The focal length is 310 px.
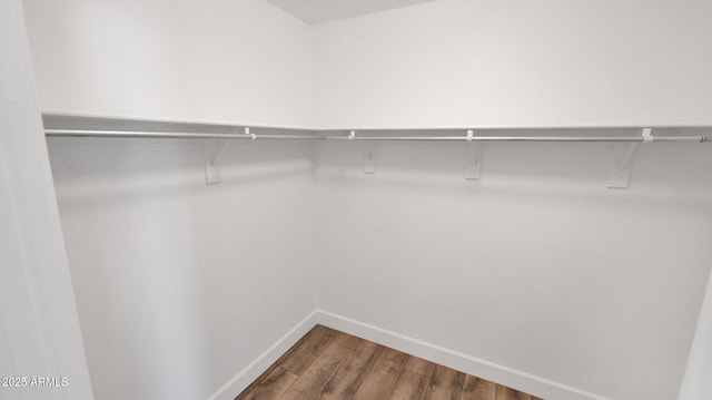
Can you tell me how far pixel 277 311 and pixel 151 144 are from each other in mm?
1305

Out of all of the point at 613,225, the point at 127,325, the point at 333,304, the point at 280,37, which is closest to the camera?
the point at 127,325

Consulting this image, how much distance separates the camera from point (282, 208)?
6.68 ft

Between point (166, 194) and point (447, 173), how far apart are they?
1.47 metres

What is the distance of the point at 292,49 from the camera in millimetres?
1959

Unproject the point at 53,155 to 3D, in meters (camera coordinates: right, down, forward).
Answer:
(-0.99, -0.15, 1.02)

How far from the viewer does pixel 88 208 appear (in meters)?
1.13

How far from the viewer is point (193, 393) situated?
1.57 metres

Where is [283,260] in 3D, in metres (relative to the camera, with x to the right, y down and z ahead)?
(-0.49, 0.40, 2.10)

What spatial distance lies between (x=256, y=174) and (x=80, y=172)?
2.68 feet

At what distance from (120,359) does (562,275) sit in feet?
6.94

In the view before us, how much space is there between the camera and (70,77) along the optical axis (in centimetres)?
104

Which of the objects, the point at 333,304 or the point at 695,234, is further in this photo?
the point at 333,304

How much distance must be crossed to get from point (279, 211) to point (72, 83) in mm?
1170

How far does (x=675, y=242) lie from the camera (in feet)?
4.74

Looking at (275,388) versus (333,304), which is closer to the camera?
(275,388)

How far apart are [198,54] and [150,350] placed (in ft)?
4.41

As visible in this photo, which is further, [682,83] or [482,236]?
[482,236]

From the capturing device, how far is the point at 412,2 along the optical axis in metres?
1.73

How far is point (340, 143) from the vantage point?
2.16 meters

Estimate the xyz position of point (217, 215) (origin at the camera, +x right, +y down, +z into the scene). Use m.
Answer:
(-0.71, 0.08, 1.60)

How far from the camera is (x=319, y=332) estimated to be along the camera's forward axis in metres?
2.42

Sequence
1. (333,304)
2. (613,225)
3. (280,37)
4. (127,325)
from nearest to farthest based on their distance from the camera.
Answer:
1. (127,325)
2. (613,225)
3. (280,37)
4. (333,304)
